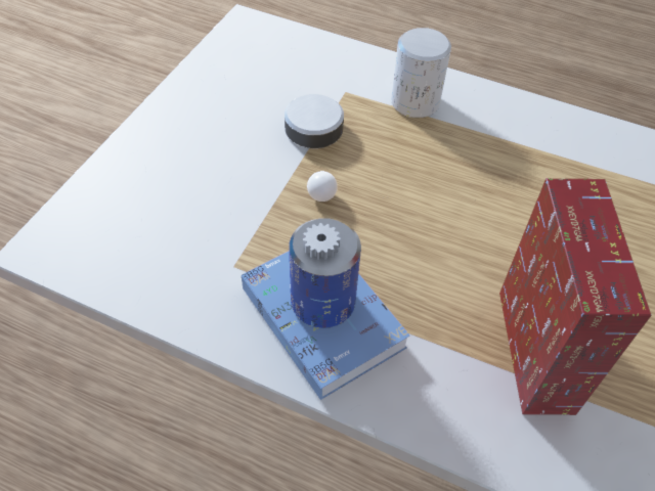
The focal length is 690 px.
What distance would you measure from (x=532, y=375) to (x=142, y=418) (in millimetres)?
941

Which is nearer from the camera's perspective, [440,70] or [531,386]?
[531,386]

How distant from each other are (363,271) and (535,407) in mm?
255

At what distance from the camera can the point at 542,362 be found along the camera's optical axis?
676mm

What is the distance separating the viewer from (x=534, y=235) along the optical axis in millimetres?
705

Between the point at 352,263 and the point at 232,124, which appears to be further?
the point at 232,124

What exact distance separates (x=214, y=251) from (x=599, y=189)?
17.93 inches

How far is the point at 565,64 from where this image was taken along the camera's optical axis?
7.036 feet

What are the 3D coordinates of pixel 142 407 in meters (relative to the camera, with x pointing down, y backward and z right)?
(0.336, -1.421, -0.383)

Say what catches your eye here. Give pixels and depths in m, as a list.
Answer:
- gear (320, 241): 0.685 m
- can (420, 72): 0.952 m
- ball (321, 186): 0.888 m

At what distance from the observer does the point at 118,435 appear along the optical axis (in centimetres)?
138.3

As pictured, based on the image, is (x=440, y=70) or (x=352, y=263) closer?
(x=352, y=263)

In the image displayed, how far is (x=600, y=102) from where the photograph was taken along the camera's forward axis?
203.9 cm

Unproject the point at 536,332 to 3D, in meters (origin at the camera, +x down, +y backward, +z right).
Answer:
(0.088, -0.695, 0.211)

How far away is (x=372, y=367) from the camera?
0.769 m

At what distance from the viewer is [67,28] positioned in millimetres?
2200

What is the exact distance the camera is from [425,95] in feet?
3.232

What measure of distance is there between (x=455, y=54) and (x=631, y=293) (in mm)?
1703
